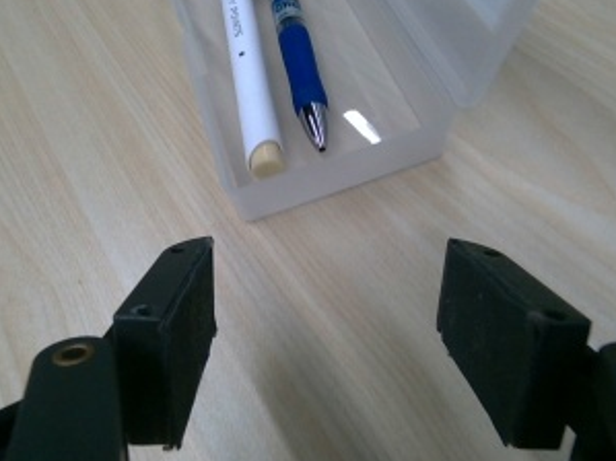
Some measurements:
I'm trying to figure out if the spot at pixel (347, 453) or the spot at pixel (596, 217) is closer to the camera. Which? spot at pixel (347, 453)
Find the distance between the spot at pixel (600, 134) and the camera. [m] Leave out the unit. 0.147
Estimate how far from the lens the spot at pixel (188, 75) is. [m] Leave out the unit. 0.179
Is the spot at pixel (128, 385) less than 0.1 m from the camera? yes
In this photo, does the spot at pixel (112, 262) lie less than 0.3 m from the point the shot was taken from? yes
What is the distance between the spot at pixel (128, 385) and the spot at pixel (600, 134), measured point to point, in m? Leave out the unit. 0.154
Looking at this photo, what's the depth of the spot at pixel (322, 326), in m? Leave out the unit. 0.128
